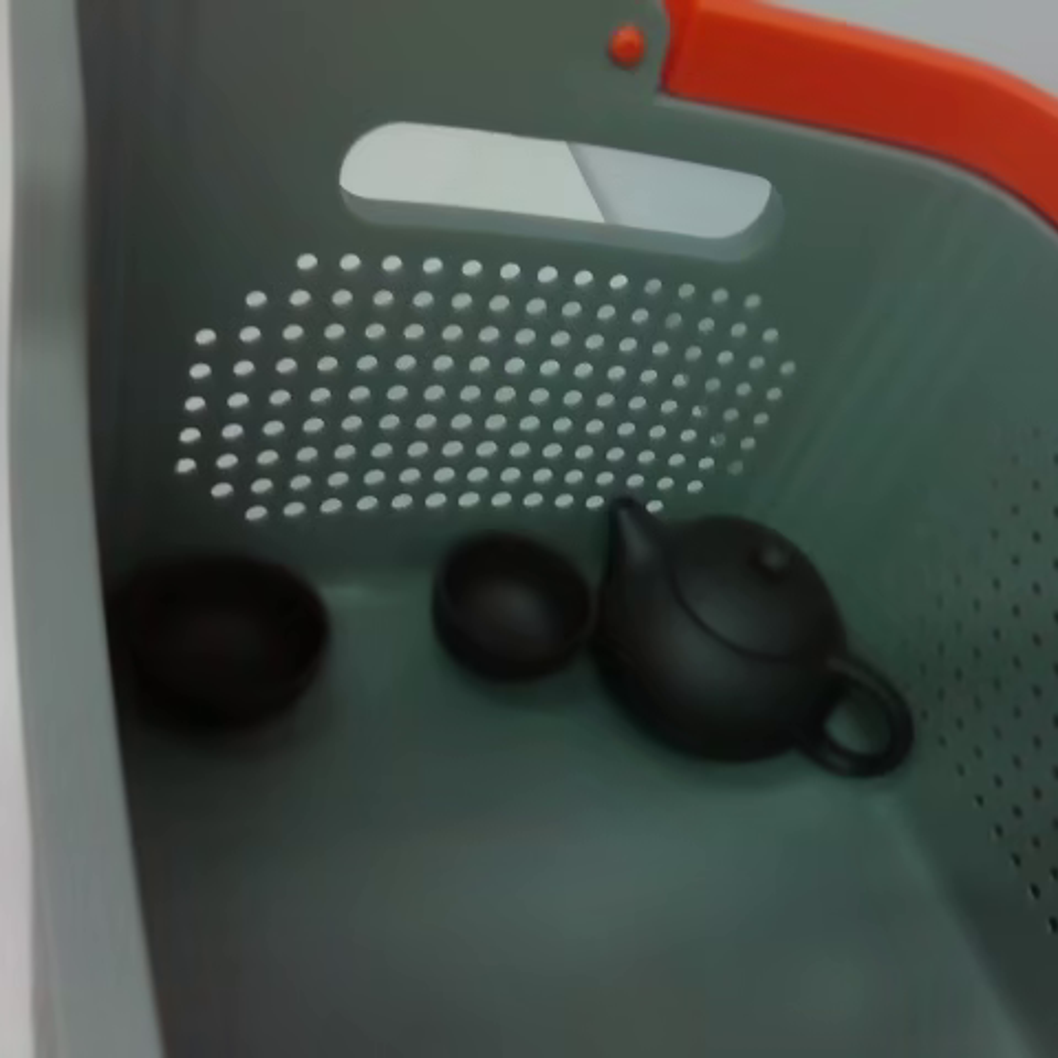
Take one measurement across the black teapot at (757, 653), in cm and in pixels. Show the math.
Real size ≈ 6.8 cm
Edge pixels: (745, 758), (773, 533)
Size in pixels = sqrt((773 - 745)^2 + (758 - 533)^2) = 227 px
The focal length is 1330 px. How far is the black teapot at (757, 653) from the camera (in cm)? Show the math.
Depth = focal length * real size / size in pixels = 1330 * 6.8 / 227 = 39.8 cm
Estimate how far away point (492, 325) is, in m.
0.351
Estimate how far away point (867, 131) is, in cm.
34.4
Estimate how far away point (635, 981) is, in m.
0.352
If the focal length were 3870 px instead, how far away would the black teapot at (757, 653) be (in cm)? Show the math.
Depth = focal length * real size / size in pixels = 3870 * 6.8 / 227 = 115.9 cm
